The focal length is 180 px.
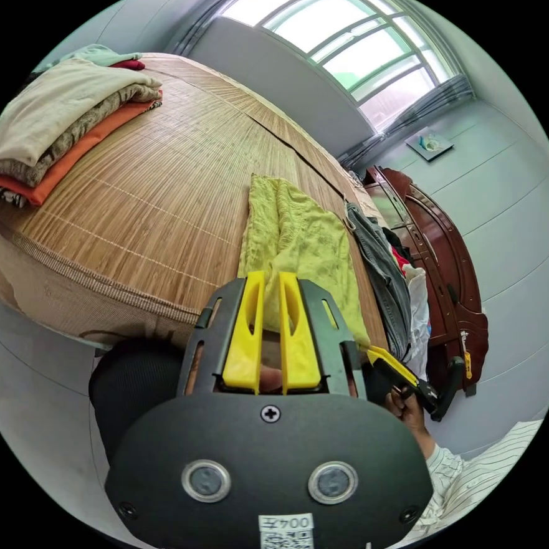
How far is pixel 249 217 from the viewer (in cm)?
30.0

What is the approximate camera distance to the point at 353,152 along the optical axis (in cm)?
212.5

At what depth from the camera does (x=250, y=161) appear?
426 mm

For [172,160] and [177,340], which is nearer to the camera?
[177,340]

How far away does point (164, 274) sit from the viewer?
0.581ft

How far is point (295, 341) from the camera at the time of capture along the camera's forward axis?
0.076 m

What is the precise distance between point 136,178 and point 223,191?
0.517 ft

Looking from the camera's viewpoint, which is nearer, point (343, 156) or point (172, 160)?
point (172, 160)

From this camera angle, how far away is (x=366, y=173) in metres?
2.066

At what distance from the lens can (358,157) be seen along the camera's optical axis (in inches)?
84.17

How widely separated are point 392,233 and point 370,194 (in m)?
1.075

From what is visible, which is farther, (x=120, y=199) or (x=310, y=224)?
(x=310, y=224)

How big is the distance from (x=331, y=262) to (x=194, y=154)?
0.389 m

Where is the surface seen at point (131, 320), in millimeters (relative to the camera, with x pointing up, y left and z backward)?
(-52, 163, -157)

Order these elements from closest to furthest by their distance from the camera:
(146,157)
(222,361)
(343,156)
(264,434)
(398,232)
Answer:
(264,434) < (222,361) < (146,157) < (398,232) < (343,156)

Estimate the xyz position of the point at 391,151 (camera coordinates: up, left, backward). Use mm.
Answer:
(1886, -1810, -1959)

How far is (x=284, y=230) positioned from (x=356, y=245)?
0.545m

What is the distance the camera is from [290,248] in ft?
1.001

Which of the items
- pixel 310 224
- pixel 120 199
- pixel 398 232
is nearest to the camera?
pixel 120 199

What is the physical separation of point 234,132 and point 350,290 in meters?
0.598

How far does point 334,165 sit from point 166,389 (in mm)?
1913

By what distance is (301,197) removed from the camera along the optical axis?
0.433 m

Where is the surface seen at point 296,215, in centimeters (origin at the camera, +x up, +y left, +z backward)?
(13.7, -5.1, -39.4)
